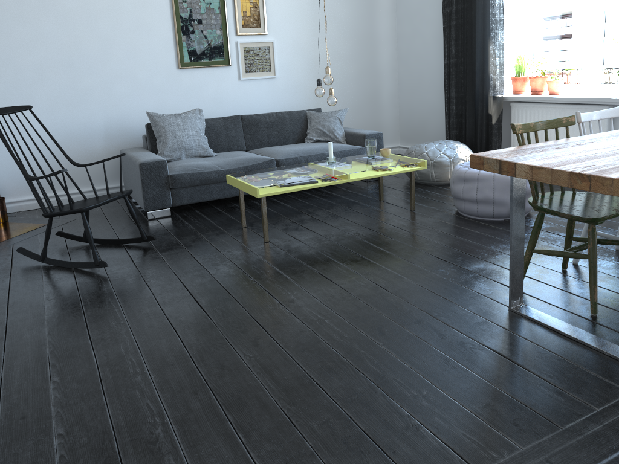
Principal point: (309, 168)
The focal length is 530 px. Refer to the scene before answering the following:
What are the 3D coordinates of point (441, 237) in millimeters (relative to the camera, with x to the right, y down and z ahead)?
(870, 452, 3507)

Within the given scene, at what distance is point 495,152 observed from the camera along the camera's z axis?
2.40 meters

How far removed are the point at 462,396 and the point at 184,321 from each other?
1307mm

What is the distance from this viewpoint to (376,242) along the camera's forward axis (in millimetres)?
3477

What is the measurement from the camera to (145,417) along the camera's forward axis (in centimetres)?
181

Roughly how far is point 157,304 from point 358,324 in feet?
3.45

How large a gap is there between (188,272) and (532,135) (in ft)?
11.5

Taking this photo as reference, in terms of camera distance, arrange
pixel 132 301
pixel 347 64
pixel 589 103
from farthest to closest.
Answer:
1. pixel 347 64
2. pixel 589 103
3. pixel 132 301

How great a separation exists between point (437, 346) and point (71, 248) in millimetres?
2687

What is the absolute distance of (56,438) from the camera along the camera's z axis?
68.2 inches

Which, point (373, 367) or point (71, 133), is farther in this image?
point (71, 133)

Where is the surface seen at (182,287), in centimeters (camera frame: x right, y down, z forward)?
(-70, 65, 291)

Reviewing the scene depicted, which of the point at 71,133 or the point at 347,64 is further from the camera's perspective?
the point at 347,64

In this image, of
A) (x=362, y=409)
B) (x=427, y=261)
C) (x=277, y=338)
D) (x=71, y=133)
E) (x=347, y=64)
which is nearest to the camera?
(x=362, y=409)

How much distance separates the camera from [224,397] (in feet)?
6.24

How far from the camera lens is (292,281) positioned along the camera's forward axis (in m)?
2.90

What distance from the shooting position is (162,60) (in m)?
5.33

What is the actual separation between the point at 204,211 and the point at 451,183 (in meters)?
2.04

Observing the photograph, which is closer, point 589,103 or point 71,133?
point 589,103

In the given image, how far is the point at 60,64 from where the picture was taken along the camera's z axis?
4908 mm

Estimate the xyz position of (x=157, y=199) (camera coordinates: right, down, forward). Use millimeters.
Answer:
(-1238, 249, 4336)

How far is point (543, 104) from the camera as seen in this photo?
16.0 ft

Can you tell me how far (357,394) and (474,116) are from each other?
4.12 metres
